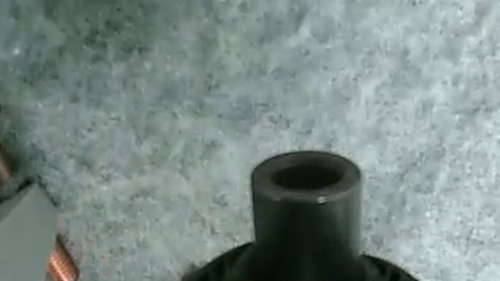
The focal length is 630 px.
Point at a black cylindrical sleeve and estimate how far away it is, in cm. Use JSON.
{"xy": [305, 218], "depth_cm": 10.4}
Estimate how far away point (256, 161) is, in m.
0.21
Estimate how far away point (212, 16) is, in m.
0.20
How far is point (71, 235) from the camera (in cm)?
22.7
